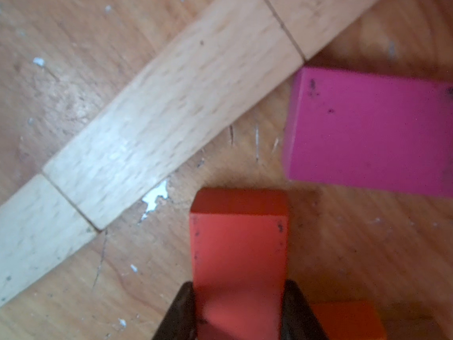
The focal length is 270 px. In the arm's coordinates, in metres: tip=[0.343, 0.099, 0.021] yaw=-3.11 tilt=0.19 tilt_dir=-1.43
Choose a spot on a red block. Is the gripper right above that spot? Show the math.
Red block: at (237, 242)
Where the gripper would land: (241, 297)
Offset right in the image ≈ -0.002 m
Offset up in the image ≈ 0.027 m
Image right, in the arm's axes = (cos(yaw), sin(yaw)) = (cos(-3.11), sin(-3.11)) = (-1.000, -0.032)
Image up, in the arm's axes = (-sin(yaw), cos(yaw)) = (0.032, -1.000)
Move = offset right × image right + offset up × image up = -0.002 × (-1.000, -0.032) + 0.027 × (0.032, -1.000) = (0.003, -0.027) m
Target = tip + move = (0.343, 0.099) + (0.003, -0.027) = (0.346, 0.072) m
Length of the move = √(0.003² + (-0.027)²) = 0.027 m
Lined up (within 0.02 m)? 0.027 ≥ 0.02, so no
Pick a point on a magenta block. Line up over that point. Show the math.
Magenta block: at (410, 131)
Where the gripper would land: (241, 297)
Offset right in the image ≈ 0.043 m
Offset up in the image ≈ 0.060 m
Image right, in the arm's axes = (cos(yaw), sin(yaw)) = (cos(-3.11), sin(-3.11)) = (-1.000, -0.032)
Image up, in the arm's axes = (-sin(yaw), cos(yaw)) = (0.032, -1.000)
Move = offset right × image right + offset up × image up = 0.043 × (-1.000, -0.032) + 0.060 × (0.032, -1.000) = (-0.041, -0.061) m
Target = tip + move = (0.343, 0.099) + (-0.041, -0.061) = (0.302, 0.038) m
Length of the move = √((-0.041)² + (-0.061)²) = 0.073 m
Lined up before moving (within 0.02 m)? 0.073 ≥ 0.02, so no
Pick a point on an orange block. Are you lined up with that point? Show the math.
Orange block: at (348, 333)
Where the gripper would land: (241, 297)
Offset right in the image ≈ 0.037 m
Offset up in the image ≈ -0.007 m
Image right, in the arm's axes = (cos(yaw), sin(yaw)) = (cos(-3.11), sin(-3.11)) = (-1.000, -0.032)
Image up, in the arm's axes = (-sin(yaw), cos(yaw)) = (0.032, -1.000)
Move = offset right × image right + offset up × image up = 0.037 × (-1.000, -0.032) + (-0.007) × (0.032, -1.000) = (-0.037, 0.006) m
Target = tip + move = (0.343, 0.099) + (-0.037, 0.006) = (0.306, 0.105) m
Length of the move = √((-0.037)² + 0.006²) = 0.037 m
Lined up (within 0.02 m)? 0.037 ≥ 0.02, so no
